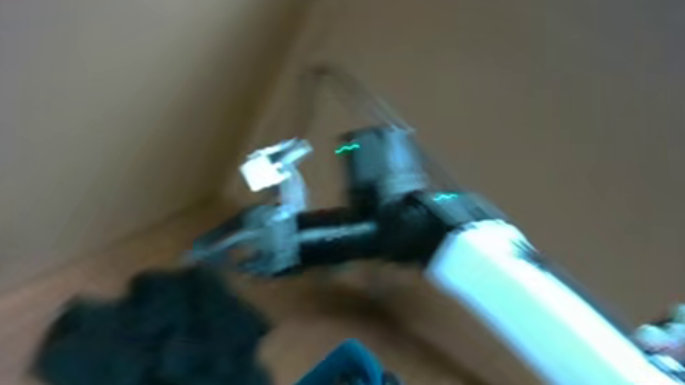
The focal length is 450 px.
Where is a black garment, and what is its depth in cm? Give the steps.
Position in the image: (163, 342)
Opposite edges: (51, 327), (256, 363)
Span in the image = sqrt((256 - 51)^2 + (363 - 327)^2) = 208 px
Actual span: about 26.8 cm
Distance from the camera = focal length * actual span / span in the image = 450 * 26.8 / 208 = 58.0 cm
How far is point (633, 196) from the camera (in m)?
0.628
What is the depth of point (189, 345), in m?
0.600
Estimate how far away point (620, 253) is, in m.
0.660
